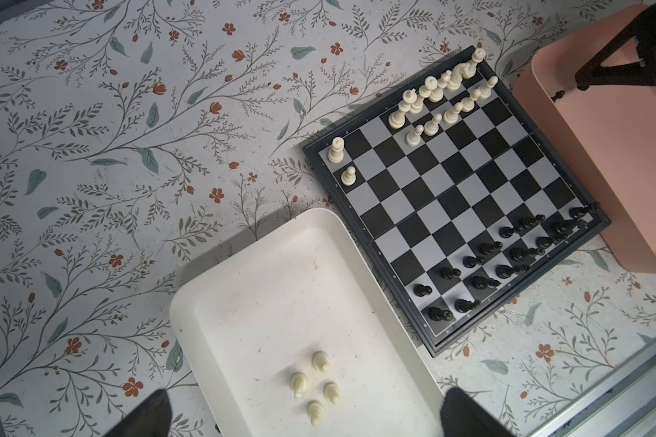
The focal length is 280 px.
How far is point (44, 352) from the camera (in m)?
0.287
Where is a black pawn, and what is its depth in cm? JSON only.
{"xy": [422, 289], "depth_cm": 28.3}
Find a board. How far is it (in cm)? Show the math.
Pixel: (433, 197)
Opposite edges: (380, 101), (521, 289)
Span in pixels = √((521 − 380)² + (289 − 101)²) = 235 px
Physical span ≈ 24.7 cm
Distance = focal length × physical span / span in pixels = 280 × 24.7 / 235 = 29.4 cm
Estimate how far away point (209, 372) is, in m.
0.269
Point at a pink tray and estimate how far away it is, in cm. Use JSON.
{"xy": [624, 132], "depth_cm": 34.3}
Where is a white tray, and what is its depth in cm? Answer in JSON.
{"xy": [293, 298], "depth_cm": 29.9}
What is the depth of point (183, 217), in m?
0.315
